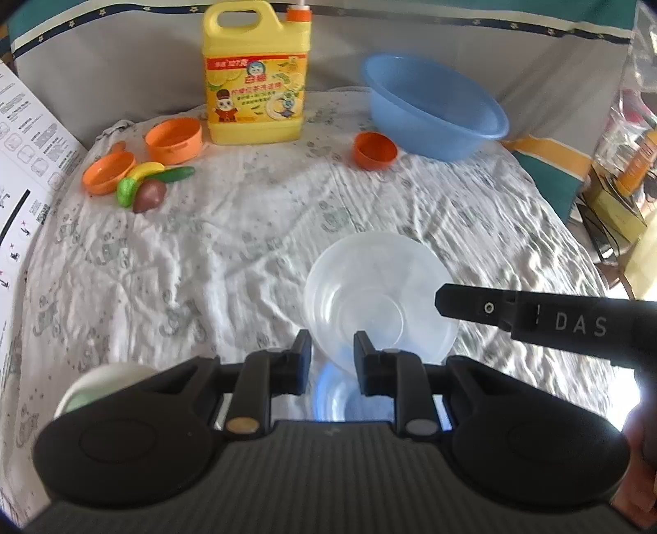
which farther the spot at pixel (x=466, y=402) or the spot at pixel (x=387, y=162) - the spot at pixel (x=387, y=162)
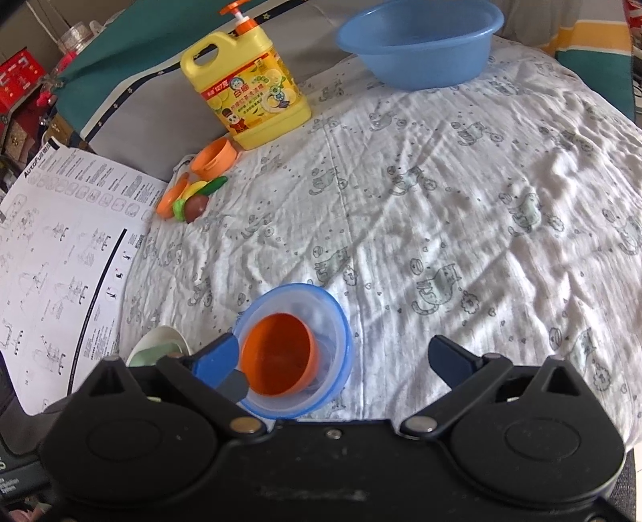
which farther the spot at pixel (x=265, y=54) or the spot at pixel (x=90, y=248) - the spot at pixel (x=90, y=248)
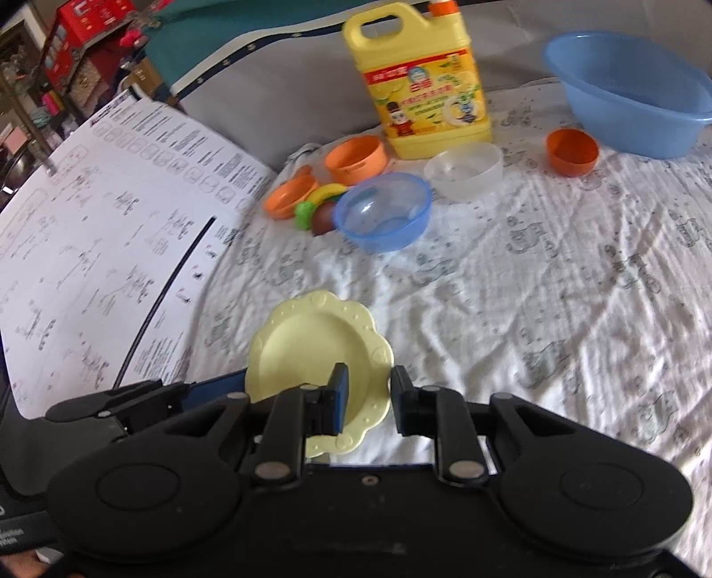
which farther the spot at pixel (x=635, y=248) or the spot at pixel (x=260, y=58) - the spot at pixel (x=260, y=58)
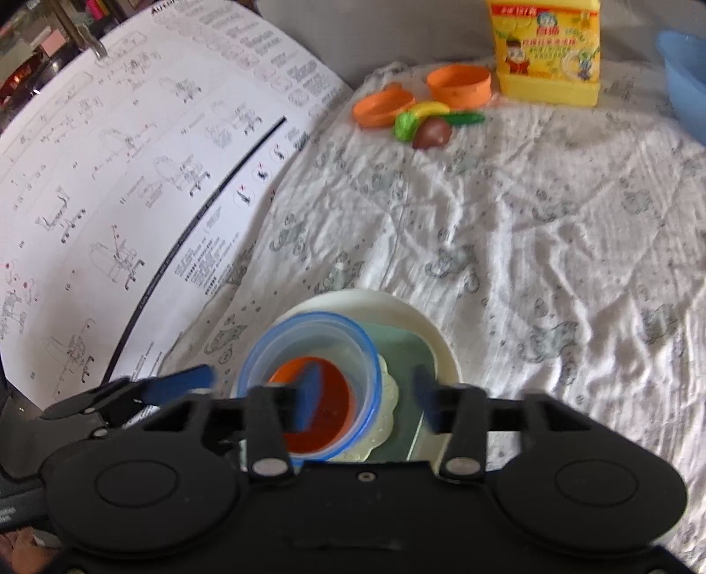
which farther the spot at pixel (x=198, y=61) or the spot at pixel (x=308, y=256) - the spot at pixel (x=198, y=61)
